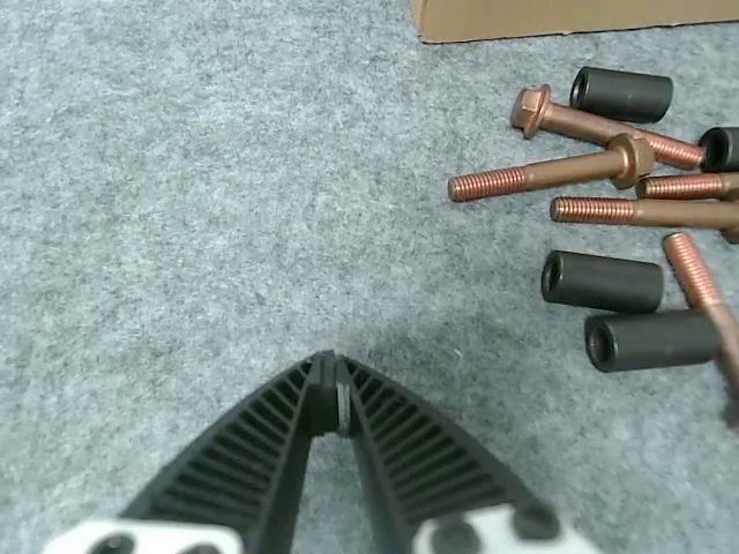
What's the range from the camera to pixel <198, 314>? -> 13 cm
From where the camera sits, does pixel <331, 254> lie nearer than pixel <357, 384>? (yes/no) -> no
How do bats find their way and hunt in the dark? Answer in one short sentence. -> Many bats use echolocation, making calls and listening for the echoes.
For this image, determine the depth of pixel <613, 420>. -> 13 cm
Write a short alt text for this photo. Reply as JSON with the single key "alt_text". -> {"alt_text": "Black ribbed gripper fingers over a grey felt-like surface, with copper-coloured bolts and dark cylindrical sleeves scattered on the right."}
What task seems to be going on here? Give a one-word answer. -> Sorting
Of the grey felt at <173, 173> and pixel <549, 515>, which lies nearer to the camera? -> pixel <549, 515>
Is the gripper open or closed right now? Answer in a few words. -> Closed, fingertips together
